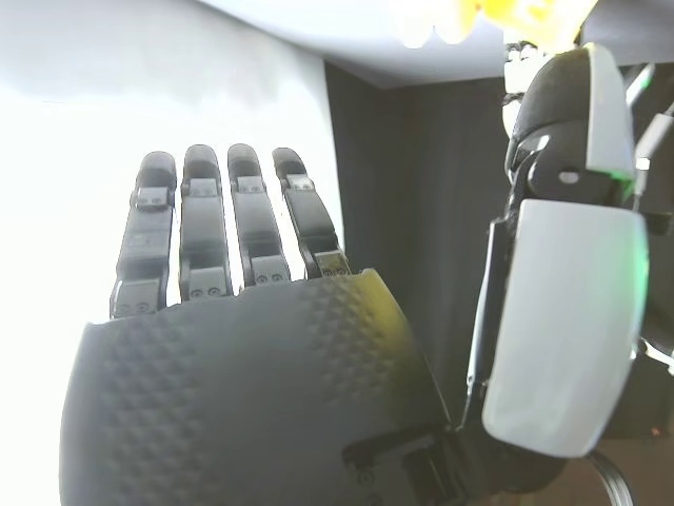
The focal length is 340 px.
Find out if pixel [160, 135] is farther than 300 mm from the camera yes
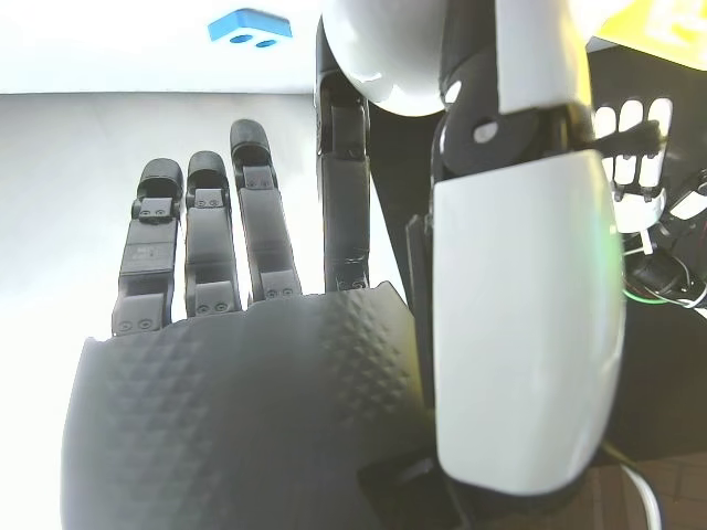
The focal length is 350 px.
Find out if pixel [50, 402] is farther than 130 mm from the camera yes
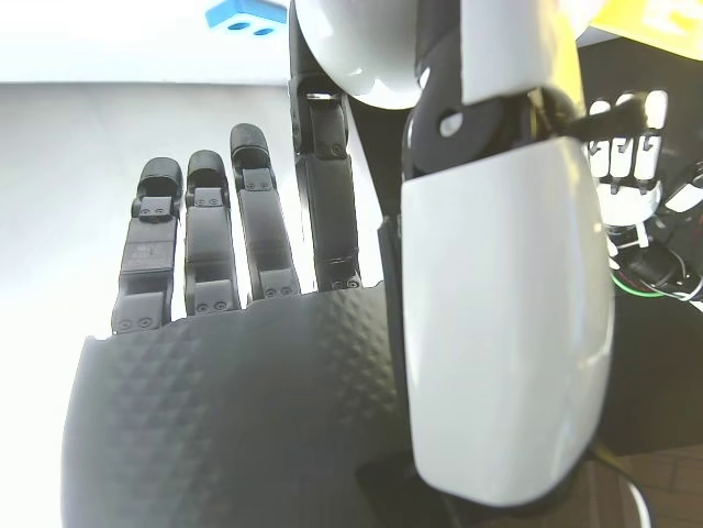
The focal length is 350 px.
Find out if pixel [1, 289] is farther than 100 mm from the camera yes
